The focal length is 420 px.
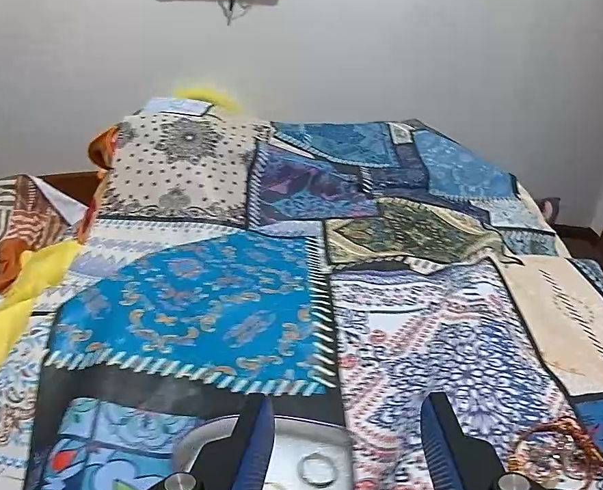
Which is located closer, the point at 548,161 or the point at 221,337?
the point at 221,337

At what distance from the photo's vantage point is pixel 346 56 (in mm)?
1426

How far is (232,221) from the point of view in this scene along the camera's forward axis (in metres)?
0.588

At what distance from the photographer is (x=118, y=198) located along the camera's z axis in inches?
23.09

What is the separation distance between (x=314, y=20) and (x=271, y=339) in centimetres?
134.1

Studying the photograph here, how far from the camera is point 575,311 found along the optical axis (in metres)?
0.377

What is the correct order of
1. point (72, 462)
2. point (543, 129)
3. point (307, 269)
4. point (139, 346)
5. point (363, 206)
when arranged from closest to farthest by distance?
point (72, 462), point (139, 346), point (307, 269), point (363, 206), point (543, 129)

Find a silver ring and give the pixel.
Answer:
[318,469]

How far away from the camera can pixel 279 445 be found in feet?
0.719

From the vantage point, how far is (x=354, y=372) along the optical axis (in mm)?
304

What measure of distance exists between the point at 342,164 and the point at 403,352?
0.529 meters

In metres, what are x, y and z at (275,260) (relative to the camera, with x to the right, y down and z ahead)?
(-0.028, 0.016, 0.440)

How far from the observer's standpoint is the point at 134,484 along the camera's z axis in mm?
204

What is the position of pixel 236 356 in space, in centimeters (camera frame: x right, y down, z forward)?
(-5.0, 8.2, 30.6)

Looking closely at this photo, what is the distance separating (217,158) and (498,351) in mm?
502

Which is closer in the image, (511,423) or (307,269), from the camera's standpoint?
(511,423)

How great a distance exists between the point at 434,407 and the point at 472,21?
67.04 inches

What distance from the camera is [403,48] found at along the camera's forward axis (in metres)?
1.431
